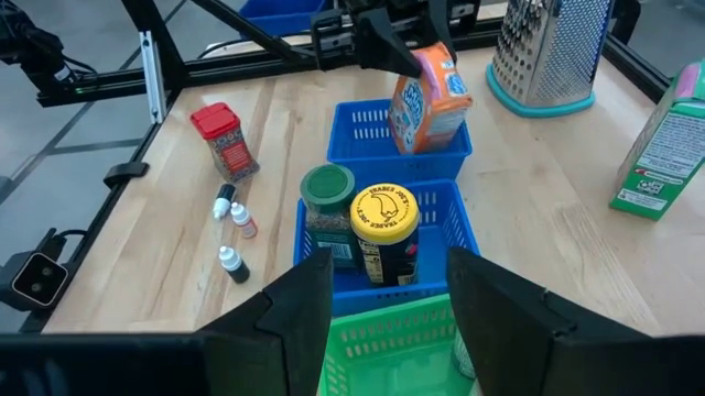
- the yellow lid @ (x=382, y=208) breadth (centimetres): 4.8
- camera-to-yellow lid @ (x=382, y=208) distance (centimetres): 25.8
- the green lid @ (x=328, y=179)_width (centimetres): 4.4
